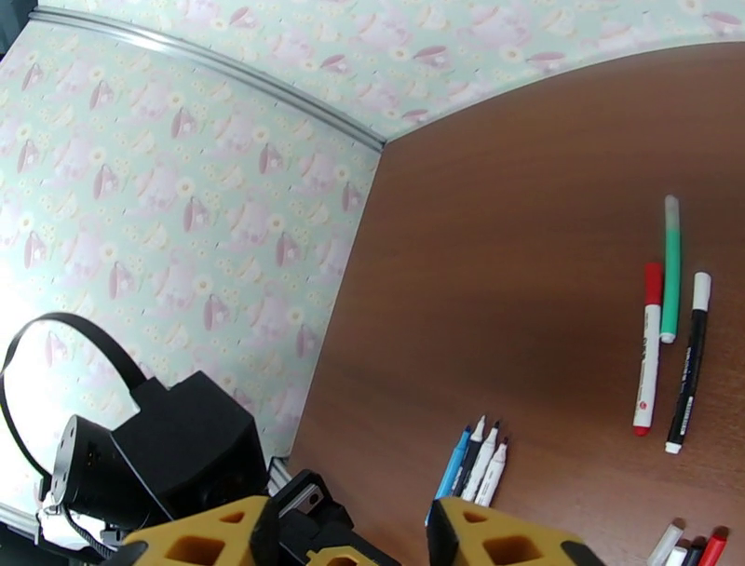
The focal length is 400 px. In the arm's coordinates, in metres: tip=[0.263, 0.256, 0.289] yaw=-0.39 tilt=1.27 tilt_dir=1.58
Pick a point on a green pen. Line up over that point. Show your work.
Green pen: pixel (670, 270)
Going straight down, the gripper lands at: (636, 489)
Error right in the image ≈ 0.091 m
Error up in the image ≈ 0.156 m
Image right, in the arm's axes = (cos(yaw), sin(yaw)) = (cos(-0.39), sin(-0.39)) = (0.925, -0.380)
Image up, in the arm's axes = (-sin(yaw), cos(yaw)) = (0.380, 0.925)
Move = error right · image right + error up · image up = 0.091 · (0.925, -0.380) + 0.156 · (0.380, 0.925) = (0.143, 0.110) m
Target = tip + move = (0.263, 0.256) + (0.143, 0.110) = (0.406, 0.366) m
Length of the move = √(0.143² + 0.110²) = 0.180 m
Lined up before moving (within 0.02 m)? 0.180 ≥ 0.02, so no
